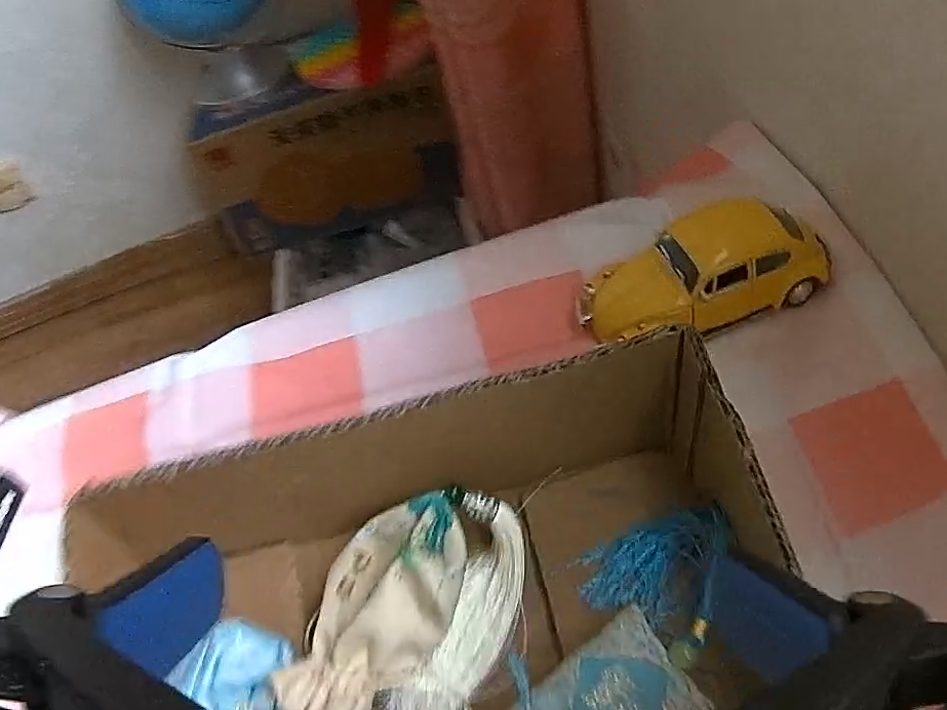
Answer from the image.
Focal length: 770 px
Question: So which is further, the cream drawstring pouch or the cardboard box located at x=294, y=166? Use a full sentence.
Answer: Of the cream drawstring pouch and the cardboard box located at x=294, y=166, the one sitting further away is the cardboard box.

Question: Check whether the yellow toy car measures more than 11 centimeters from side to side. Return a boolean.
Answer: False

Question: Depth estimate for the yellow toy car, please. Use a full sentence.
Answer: The range from the camera to the yellow toy car is 29.8 centimeters.

